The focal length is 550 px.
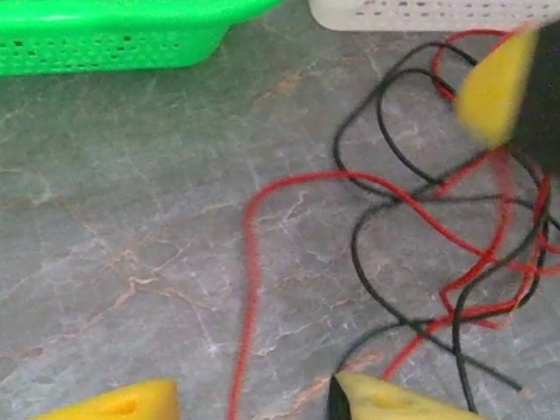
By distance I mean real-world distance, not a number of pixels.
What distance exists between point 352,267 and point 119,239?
0.422ft

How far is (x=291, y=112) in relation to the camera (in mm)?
334

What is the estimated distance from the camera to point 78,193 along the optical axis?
28.9 cm

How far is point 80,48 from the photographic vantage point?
264 millimetres

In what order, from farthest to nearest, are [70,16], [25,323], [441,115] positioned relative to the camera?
[441,115], [25,323], [70,16]

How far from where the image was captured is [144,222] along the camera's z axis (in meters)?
0.292

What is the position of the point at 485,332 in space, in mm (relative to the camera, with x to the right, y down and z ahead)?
(114, 68, 315)

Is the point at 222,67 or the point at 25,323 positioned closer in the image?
the point at 25,323

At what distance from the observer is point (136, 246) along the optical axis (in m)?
0.287

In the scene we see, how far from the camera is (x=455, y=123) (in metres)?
0.357

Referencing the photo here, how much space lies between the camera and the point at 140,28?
0.742 ft

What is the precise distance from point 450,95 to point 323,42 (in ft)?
0.292

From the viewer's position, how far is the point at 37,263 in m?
0.273

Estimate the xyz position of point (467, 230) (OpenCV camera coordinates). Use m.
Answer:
(0.110, 0.012, 0.333)

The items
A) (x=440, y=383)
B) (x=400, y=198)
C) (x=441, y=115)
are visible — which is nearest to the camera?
(x=440, y=383)

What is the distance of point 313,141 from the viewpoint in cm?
33.0

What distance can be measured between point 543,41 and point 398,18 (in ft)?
0.647

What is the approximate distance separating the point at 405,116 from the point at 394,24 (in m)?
0.058

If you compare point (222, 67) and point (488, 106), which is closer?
point (488, 106)

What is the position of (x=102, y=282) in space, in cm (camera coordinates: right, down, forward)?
(-9.1, 3.7, 27.7)

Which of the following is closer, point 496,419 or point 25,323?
point 25,323

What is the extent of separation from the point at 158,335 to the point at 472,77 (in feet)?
0.617

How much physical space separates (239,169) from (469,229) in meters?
0.142
